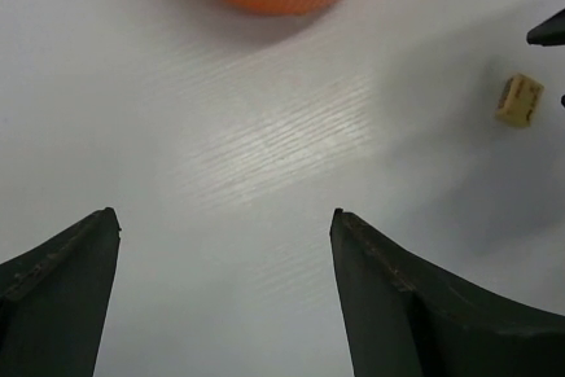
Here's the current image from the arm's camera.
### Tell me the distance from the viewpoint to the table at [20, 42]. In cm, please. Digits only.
31.8

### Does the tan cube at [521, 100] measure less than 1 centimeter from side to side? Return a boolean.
False

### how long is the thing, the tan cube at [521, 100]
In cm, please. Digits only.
3.6

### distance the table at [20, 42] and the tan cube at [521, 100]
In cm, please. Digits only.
33.7

